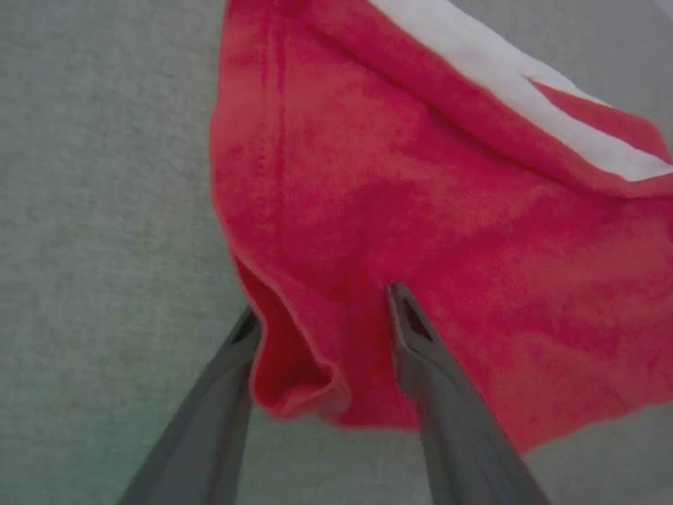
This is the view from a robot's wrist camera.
Between the surface at (165, 31) and the surface at (113, 414), the one more in the foreground is the surface at (113, 414).
The surface at (106, 264) has a depth from the camera of ten centimetres.
distance from the surface at (106, 264) to the surface at (162, 136) is roughly four centimetres
The surface at (124, 179) is at a depth of ten centimetres.
From the viewpoint of this photo, the surface at (112, 76) is eleven centimetres away.
As the crow flies, the surface at (165, 31) to the surface at (164, 186) is six centimetres.
